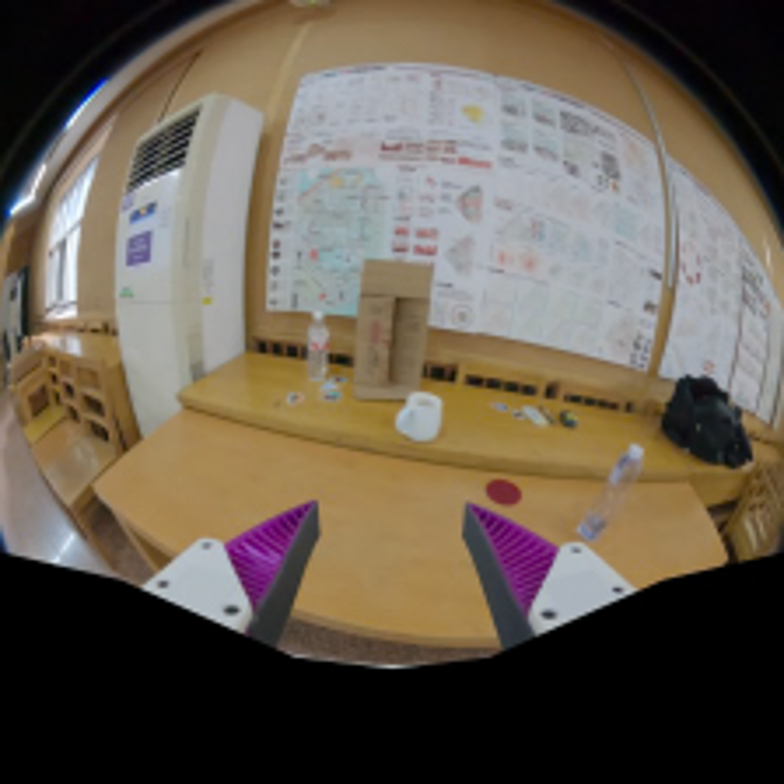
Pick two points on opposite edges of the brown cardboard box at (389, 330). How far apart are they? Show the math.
Actual size ~ 21.2 cm
Edges: (357, 328), (423, 334)
Size in the image = sqrt((423 - 357)**2 + (334 - 328)**2) = 66 px
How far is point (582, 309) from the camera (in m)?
0.972
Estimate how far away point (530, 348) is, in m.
1.081
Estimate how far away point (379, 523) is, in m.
0.553
